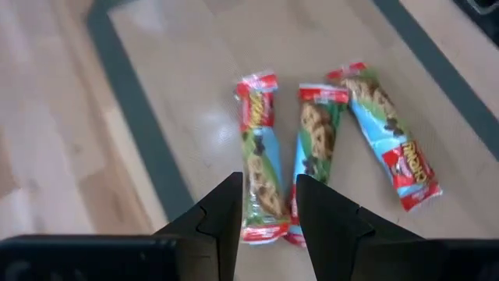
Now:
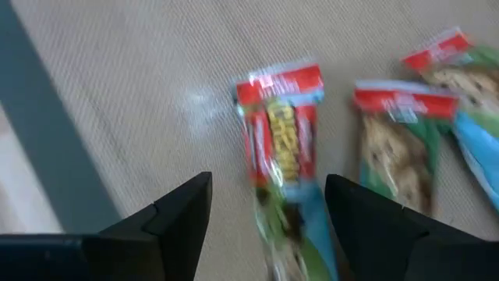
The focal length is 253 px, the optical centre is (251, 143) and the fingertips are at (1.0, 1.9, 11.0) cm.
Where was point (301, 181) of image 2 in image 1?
[263, 126]
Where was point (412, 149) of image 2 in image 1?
[323, 116]
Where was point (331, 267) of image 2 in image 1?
[277, 170]
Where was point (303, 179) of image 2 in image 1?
[264, 126]
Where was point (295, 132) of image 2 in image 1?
[262, 104]
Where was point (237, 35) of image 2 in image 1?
[234, 54]
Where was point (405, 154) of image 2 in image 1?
[319, 118]
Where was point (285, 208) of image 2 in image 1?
[255, 140]
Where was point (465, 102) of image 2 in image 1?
[353, 95]
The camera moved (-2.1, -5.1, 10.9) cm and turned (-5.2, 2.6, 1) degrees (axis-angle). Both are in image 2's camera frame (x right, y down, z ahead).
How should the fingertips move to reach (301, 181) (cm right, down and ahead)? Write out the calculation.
Match in image 1: (263, 126)
Lens distortion: small
Corrected for the turn = (263, 126) rotated by (5.2, -2.6, -1) degrees = (251, 103)
Disparity in y = 103 - 181 = -78 px
Pixels from centre = 103 - 143 = -40 px
Depth = (focal length * move down - pixels from centre * move ahead) / disparity = (253 * (-5.1) - (-40) * 10.9) / (-78) = (-1290.3 - (-436)) / (-78) = -854.3 / (-78) = 11.0 cm
Right of the camera = (x - centre x) * depth / focal length = (301 - 251) * 11.0 / 253 = 2.2 cm
Down from the camera = (y - centre y) * depth / focal length = (181 - 143) * 11.0 / 253 = 1.7 cm
From the fingertips = (right, down, depth) - fingertips = (2.2, 1.7, 11.0) - (1.0, 1.9, 11.0) = (1.2, -0.2, 0.0) cm
Between the fingers? yes
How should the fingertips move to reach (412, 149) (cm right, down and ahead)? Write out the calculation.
Match in image 1: (323, 116)
Lens distortion: small
Corrected for the turn = (323, 116) rotated by (5.2, -2.6, -1) degrees = (311, 92)
Disparity in x = 311 - 412 = -101 px
Pixels from centre = 311 - 251 = 60 px
Depth = (focal length * move right - pixels from centre * move ahead) / disparity = (253 * (-2.1) - 60 * 10.9) / (-101) = (-531.3 - 654) / (-101) = -1185.3 / (-101) = 11.7 cm
Right of the camera = (x - centre x) * depth / focal length = (412 - 251) * 11.7 / 253 = 7.4 cm
Down from the camera = (y - centre y) * depth / focal length = (149 - 143) * 11.7 / 253 = 0.3 cm
From the fingertips = (right, down, depth) - fingertips = (7.4, 0.3, 11.7) - (1.0, 1.9, 11.0) = (6.4, -1.6, 0.7) cm
Between the fingers? no
